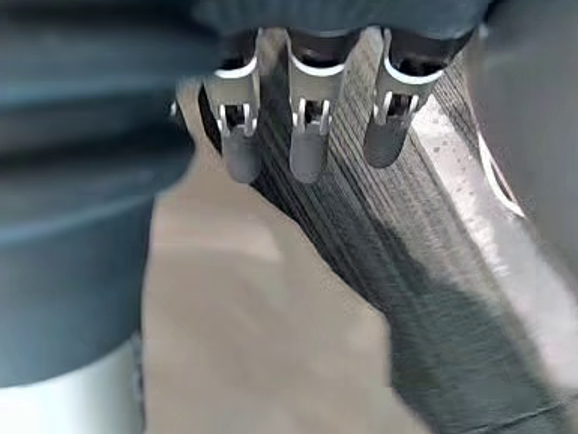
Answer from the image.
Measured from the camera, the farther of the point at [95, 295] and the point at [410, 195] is the point at [410, 195].
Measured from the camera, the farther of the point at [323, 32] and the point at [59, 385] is the point at [323, 32].
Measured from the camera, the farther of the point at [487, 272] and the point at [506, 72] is the point at [487, 272].
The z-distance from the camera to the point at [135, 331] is 0.07 m.
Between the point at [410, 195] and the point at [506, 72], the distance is 0.49 m.
